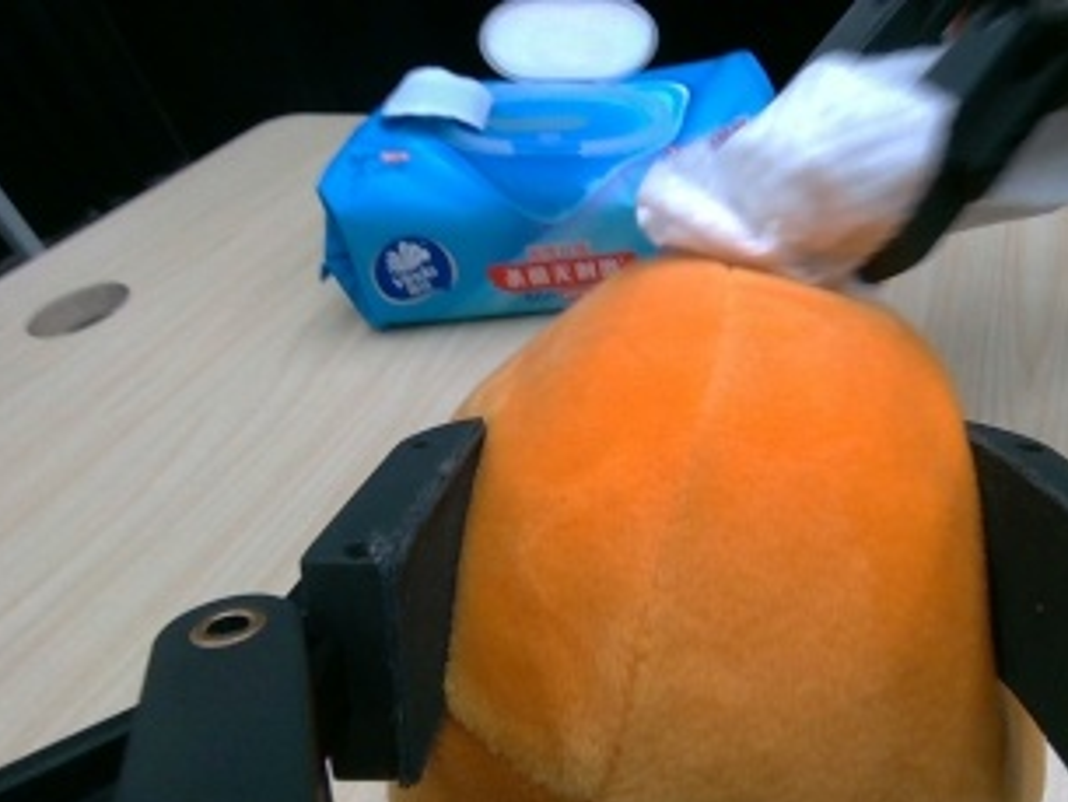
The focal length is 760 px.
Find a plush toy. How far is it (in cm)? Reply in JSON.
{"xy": [723, 681], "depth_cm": 7.1}
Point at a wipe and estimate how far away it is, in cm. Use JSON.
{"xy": [786, 197], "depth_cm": 10.9}
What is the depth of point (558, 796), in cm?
6.7
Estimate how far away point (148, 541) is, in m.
0.26
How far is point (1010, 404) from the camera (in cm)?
26.3
